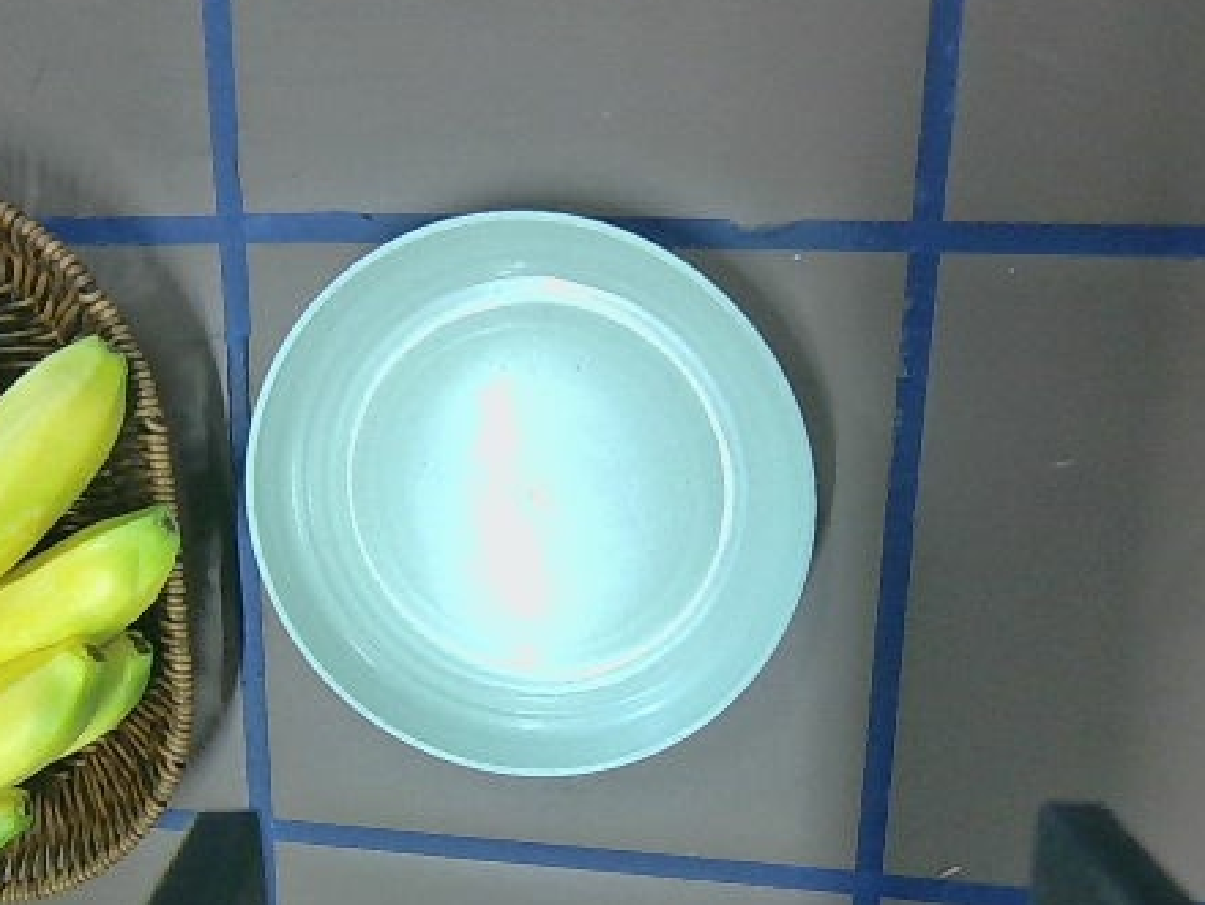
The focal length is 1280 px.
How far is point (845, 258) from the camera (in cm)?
42.3
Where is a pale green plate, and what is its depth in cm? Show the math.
Pixel: (534, 493)
Opposite edges: (254, 425), (811, 564)
Size in pixels = sqrt((811 - 254)^2 + (564 - 425)^2) = 574 px
True size: about 19.7 cm
Depth = focal length * true size / size in pixels = 1280 * 19.7 / 574 = 43.9 cm
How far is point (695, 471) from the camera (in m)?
0.44
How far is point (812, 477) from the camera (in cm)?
42.2
